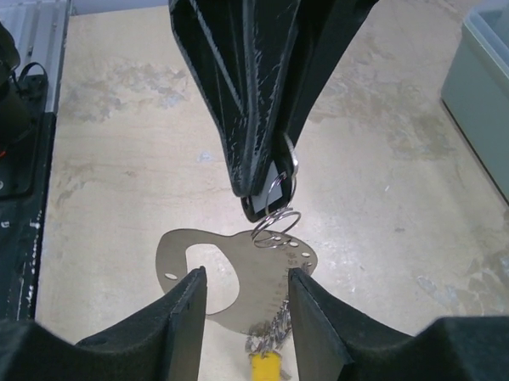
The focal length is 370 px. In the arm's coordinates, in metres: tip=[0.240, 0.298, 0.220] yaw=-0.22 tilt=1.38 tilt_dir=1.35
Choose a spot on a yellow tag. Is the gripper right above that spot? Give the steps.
Yellow tag: at (264, 362)
Going straight down, the gripper lands at: (245, 354)
Error right in the image: about 0.016 m
Error up in the image: about -0.009 m
Image right, in the arm's axes = (cos(yaw), sin(yaw)) = (cos(-0.22), sin(-0.22)) = (0.976, -0.218)
Image up, in the arm's axes = (-sin(yaw), cos(yaw)) = (0.218, 0.976)
Move = error right * image right + error up * image up = 0.016 * (0.976, -0.218) + (-0.009) * (0.218, 0.976) = (0.014, -0.012) m
Target = tip + move = (0.240, 0.298) + (0.014, -0.012) = (0.254, 0.286) m
Distance to move = sqrt(0.014^2 + (-0.012)^2) = 0.018 m
Lined up (within 0.02 m)? 0.018 < 0.02, so yes
